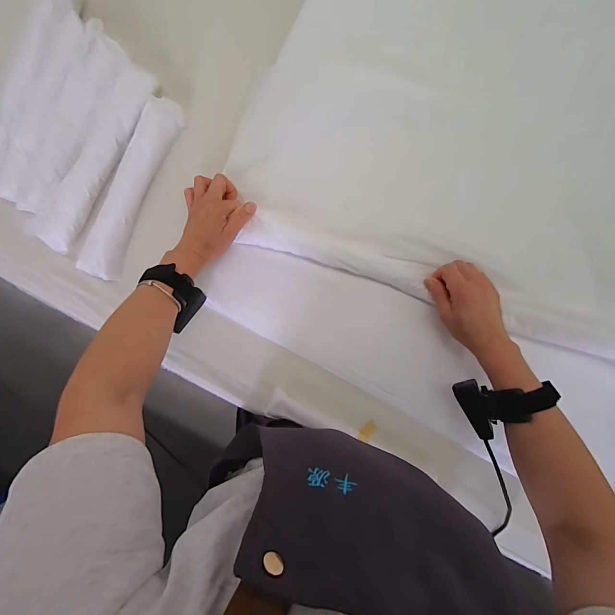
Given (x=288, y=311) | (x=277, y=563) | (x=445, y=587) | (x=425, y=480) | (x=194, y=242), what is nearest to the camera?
(x=277, y=563)

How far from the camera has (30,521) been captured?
0.182m

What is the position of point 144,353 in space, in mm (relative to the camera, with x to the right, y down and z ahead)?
(-173, 49, 332)

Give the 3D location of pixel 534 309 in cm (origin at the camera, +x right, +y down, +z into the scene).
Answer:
(28.5, 0.2, 39.3)

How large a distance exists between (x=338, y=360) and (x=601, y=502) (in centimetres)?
31.0

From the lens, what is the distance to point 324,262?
43.8cm

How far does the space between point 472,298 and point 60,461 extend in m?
0.414

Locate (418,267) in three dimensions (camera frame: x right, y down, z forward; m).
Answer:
(0.151, -0.055, 0.428)

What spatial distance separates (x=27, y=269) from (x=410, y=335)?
2.015ft

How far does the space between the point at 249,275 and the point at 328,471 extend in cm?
29.4

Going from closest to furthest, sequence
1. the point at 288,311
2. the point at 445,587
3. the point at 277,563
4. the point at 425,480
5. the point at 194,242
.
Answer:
the point at 277,563
the point at 445,587
the point at 425,480
the point at 194,242
the point at 288,311

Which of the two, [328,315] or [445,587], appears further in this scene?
[328,315]

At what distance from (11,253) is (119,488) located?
1.666ft

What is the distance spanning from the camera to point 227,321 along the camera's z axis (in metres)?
0.471

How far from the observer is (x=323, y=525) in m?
0.203

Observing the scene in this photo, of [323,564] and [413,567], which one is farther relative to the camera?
[413,567]

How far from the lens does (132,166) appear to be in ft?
1.466

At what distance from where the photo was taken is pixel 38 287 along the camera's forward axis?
1.676ft

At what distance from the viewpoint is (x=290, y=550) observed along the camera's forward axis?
7.23 inches

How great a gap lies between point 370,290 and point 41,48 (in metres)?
0.560

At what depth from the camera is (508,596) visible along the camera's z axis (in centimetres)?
21.3

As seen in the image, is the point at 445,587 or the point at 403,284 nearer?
the point at 445,587

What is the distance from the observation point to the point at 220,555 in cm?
18.1
